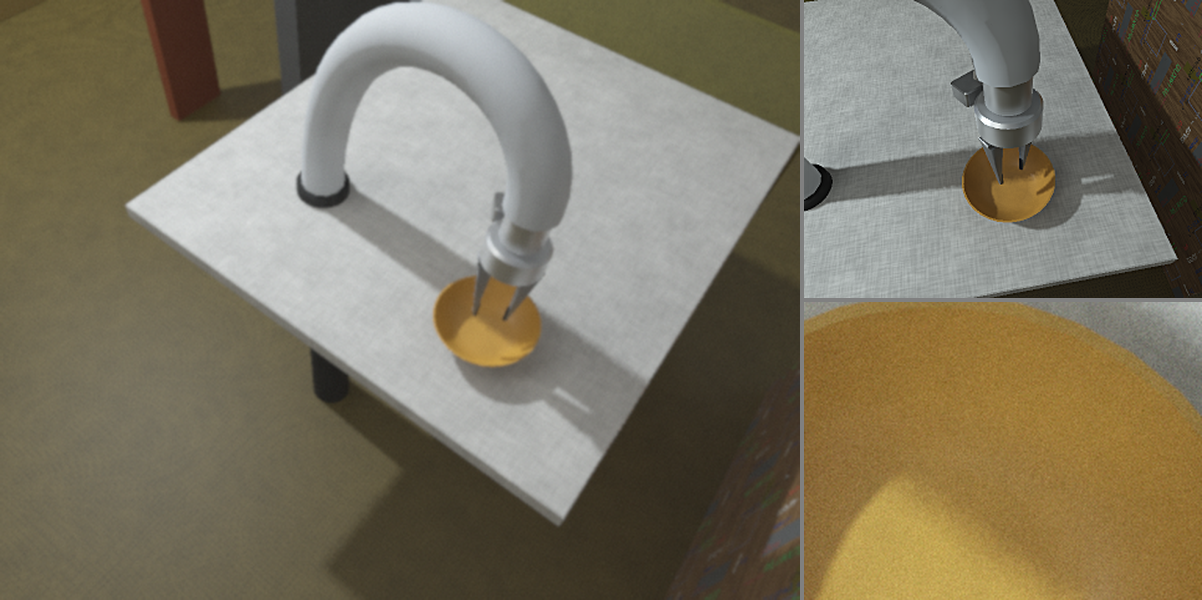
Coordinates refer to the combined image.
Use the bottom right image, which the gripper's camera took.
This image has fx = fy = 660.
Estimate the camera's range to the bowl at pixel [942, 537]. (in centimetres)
18.7 cm

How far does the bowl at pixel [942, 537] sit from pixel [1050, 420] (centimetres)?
4.6 cm

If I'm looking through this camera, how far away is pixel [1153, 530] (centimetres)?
17.4 cm

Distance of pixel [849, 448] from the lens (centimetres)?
17.9 cm

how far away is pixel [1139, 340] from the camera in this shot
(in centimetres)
18.7 cm

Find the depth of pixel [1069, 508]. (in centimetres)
18.7 cm

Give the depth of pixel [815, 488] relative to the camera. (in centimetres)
18.1 cm

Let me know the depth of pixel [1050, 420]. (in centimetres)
17.3 cm

